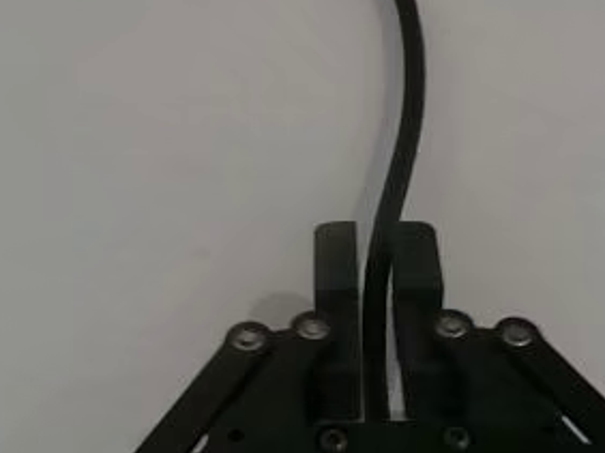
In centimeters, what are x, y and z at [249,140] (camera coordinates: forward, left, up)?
(20.8, 1.3, 2.1)

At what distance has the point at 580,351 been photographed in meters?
0.171

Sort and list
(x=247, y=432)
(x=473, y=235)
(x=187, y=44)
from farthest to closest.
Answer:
1. (x=187, y=44)
2. (x=473, y=235)
3. (x=247, y=432)

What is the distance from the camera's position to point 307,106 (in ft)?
0.677

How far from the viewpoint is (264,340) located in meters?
0.153

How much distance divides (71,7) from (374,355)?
130mm

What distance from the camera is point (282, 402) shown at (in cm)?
14.3

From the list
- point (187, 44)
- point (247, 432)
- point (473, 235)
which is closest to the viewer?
point (247, 432)

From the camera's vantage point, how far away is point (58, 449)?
0.184m

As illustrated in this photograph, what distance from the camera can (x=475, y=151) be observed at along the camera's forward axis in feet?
0.632

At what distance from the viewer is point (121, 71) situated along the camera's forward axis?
22.2 cm

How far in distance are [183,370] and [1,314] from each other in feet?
0.157

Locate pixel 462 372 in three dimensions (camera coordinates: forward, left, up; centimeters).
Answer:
(14.7, -2.8, -2.5)

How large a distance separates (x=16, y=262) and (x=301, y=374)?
9.3 cm

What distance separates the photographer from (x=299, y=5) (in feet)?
0.713

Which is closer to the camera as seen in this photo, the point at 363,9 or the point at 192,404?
the point at 192,404

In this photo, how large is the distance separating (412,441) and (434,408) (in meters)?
0.033

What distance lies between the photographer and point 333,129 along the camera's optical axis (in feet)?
0.664

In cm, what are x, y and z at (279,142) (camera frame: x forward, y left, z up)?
(20.5, 0.5, 2.0)

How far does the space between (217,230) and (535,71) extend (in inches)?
3.31

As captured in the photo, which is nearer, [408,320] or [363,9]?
[408,320]

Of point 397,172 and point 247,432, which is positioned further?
point 397,172

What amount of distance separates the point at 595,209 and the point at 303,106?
7.3 centimetres
